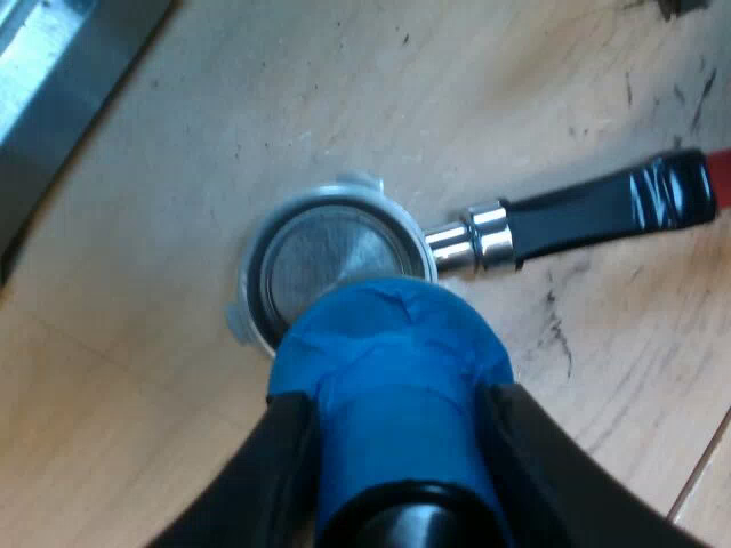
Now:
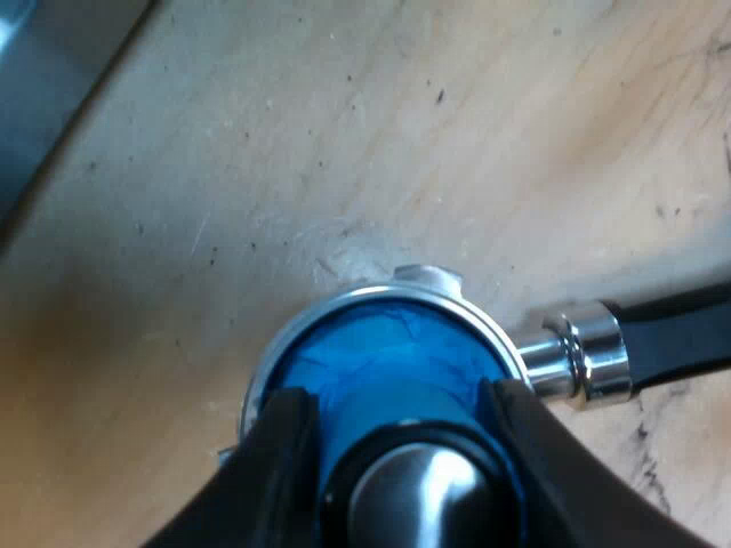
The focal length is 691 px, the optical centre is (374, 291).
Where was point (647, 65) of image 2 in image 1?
[566, 19]
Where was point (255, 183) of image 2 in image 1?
[268, 99]
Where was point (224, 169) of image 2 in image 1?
[247, 88]
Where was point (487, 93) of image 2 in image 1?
[441, 38]
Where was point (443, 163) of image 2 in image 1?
[407, 89]
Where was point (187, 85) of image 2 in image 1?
[223, 27]
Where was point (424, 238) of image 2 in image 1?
[390, 144]
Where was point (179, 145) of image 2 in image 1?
[216, 70]
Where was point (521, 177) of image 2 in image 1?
[465, 102]
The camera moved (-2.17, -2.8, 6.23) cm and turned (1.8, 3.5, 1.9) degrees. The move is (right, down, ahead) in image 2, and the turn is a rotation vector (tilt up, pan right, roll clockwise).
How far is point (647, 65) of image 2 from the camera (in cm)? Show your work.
Match in image 1: (566, 19)
Lens distortion: small
Corrected for the turn = (566, 19) rotated by (-1.8, -3.5, -1.9) degrees = (511, 42)
Disparity in x = 511 - 647 = -136 px
Pixels from centre = 511 - 374 = 137 px
Depth = (focal length * move right - pixels from centre * move ahead) / disparity = (691 * (-2.17) - 137 * 6.23) / (-136) = (-1499.47 - 853.51) / (-136) = -2352.98 / (-136) = 17.3 cm
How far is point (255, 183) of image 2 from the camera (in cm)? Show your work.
Match in image 1: (268, 99)
Lens distortion: small
Corrected for the turn = (268, 99) rotated by (-1.8, -3.5, -1.9) degrees = (219, 124)
Disparity in y = 124 - 183 = -59 px
Pixels from centre = 124 - 291 = -167 px
Depth = (focal length * move down - pixels from centre * move ahead) / disparity = (691 * (-2.8) - (-167) * 6.23) / (-59) = (-1934.8 - (-1040.41)) / (-59) = -894.39 / (-59) = 15.2 cm
